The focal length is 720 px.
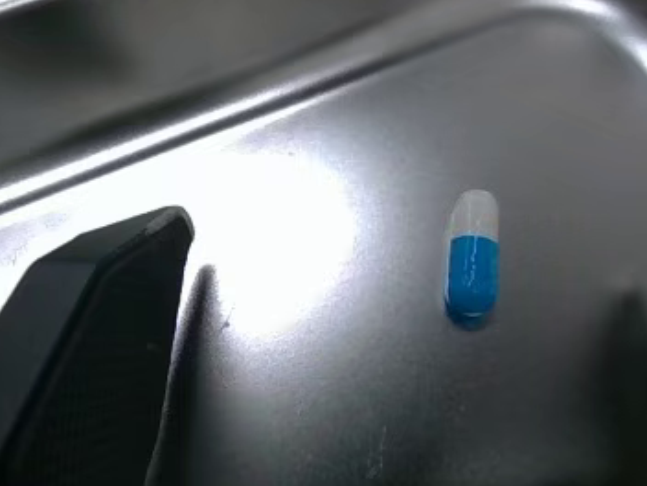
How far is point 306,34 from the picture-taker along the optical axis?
11.8 cm

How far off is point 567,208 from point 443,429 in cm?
4.0

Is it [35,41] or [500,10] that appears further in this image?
[500,10]

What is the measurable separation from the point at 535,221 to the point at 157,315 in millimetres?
60

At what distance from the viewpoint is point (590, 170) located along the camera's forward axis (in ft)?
0.376

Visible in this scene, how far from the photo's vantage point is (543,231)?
112mm

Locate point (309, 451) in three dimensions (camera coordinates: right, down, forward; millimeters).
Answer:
(-2, 28, 101)

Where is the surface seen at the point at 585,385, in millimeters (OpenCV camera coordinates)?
(38, 21, 103)

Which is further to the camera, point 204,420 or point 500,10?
point 500,10

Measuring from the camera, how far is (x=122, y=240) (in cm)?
8.2

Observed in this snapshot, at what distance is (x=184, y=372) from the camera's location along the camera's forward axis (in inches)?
4.20

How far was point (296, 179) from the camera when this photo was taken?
11.7cm

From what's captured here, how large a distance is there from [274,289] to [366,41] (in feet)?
0.150

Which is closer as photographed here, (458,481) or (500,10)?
(458,481)

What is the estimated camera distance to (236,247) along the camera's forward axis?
0.371 feet

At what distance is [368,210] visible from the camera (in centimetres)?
11.4

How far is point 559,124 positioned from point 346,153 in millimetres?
36

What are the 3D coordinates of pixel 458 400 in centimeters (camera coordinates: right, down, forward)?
(1.9, 2.2, 10.3)

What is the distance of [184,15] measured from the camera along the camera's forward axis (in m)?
0.108

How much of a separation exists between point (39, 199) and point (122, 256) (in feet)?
0.146
